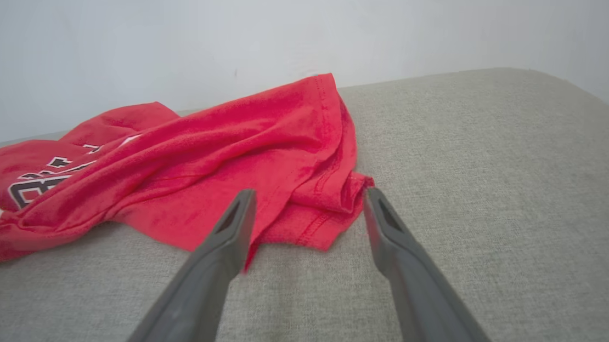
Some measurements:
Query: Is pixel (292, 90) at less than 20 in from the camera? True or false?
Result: True
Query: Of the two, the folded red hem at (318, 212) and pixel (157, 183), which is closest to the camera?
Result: The folded red hem at (318, 212), it seems.
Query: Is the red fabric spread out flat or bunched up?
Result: It is bunched up, with loose folds and wrinkles.
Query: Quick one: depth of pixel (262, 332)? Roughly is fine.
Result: That's 5 in.
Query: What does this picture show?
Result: A crumpled red garment or cloth with black and white printing lies in front of two dark gripper fingers.
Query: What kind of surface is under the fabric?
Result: It is a plain greyish surface that looks covered in woven cloth.
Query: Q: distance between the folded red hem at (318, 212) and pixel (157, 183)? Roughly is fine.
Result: Straight line: 5 in.
